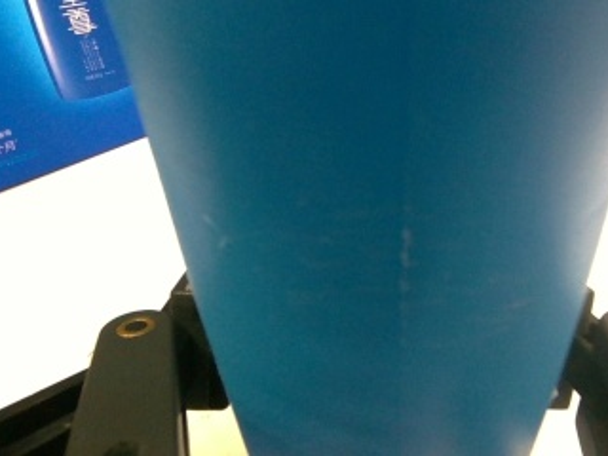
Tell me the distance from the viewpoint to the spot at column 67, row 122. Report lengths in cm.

32.3cm.

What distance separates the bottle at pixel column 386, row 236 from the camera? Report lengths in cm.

4.4cm.

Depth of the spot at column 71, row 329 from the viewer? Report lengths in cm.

19.4cm.

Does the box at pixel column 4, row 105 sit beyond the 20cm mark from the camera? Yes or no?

Yes.

